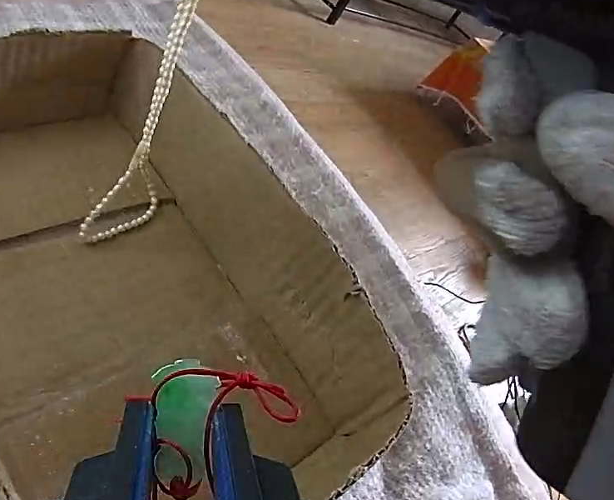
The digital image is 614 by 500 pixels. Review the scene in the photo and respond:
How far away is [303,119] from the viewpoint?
114.3 centimetres

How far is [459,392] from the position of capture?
0.329 metres

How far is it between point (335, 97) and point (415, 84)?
1.798 feet

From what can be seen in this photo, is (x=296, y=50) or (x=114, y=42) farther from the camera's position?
(x=296, y=50)

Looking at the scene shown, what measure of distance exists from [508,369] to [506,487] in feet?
0.824

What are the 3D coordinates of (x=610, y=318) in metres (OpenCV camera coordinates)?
(0.070, 0.013, 0.101)

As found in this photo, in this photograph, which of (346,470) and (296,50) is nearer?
(346,470)

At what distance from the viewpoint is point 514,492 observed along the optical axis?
1.025 ft

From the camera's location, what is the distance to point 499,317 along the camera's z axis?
11.7cm

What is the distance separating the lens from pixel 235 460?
0.307ft

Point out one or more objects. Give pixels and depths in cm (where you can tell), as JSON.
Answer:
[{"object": "red cord", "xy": [244, 382]}, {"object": "green jade pendant", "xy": [184, 419], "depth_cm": 11.5}, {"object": "open cardboard box", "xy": [44, 254], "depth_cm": 22.3}, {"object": "fine pearl necklace", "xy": [156, 112]}]

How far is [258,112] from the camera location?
39.4cm

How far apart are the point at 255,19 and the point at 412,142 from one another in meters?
0.569

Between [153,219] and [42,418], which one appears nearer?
[42,418]

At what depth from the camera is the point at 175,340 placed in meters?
0.234

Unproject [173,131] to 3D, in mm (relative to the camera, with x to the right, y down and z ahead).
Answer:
(-75, -69, 283)

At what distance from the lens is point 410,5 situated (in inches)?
97.24

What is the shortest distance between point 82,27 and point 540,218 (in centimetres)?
39.5
